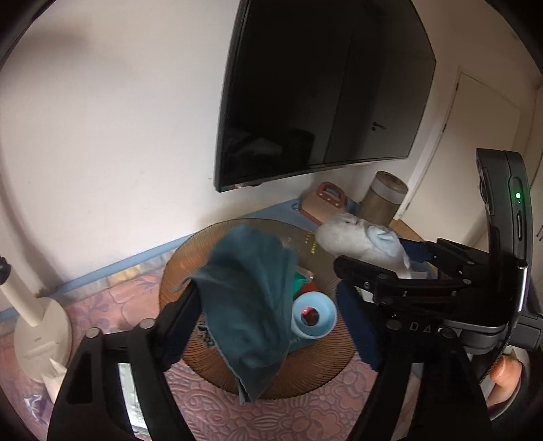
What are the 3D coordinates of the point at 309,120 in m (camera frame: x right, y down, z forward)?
(0.058, -0.154, 0.274)

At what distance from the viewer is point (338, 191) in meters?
0.457

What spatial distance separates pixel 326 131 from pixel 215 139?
18.3cm

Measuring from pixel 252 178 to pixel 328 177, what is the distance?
1.384 feet

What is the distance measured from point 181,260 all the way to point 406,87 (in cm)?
70.5

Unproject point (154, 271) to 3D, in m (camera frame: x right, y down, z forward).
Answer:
(-0.193, 0.075, 0.310)

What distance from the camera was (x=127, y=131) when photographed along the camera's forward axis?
0.686ft

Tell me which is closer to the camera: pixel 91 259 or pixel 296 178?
pixel 91 259

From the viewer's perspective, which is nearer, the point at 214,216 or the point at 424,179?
the point at 214,216

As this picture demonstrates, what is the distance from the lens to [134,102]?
0.627 ft

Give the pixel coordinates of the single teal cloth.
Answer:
(251, 305)

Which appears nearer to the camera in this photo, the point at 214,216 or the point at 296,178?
the point at 214,216

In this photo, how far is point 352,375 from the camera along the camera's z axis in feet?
0.750

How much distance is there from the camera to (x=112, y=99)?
16.7 cm

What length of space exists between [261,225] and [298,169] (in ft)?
0.362

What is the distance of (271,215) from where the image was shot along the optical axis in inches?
19.68

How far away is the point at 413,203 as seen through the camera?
199.3 cm

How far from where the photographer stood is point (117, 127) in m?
0.195
